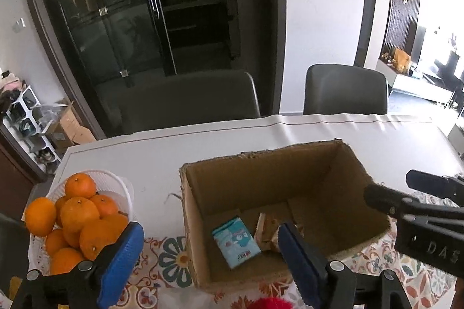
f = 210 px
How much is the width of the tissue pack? Approximately 5.2 centimeters.
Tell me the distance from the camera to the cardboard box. Somewhere near 35.0 centimeters.
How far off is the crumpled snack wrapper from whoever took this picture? It's about 30.4 centimeters away.
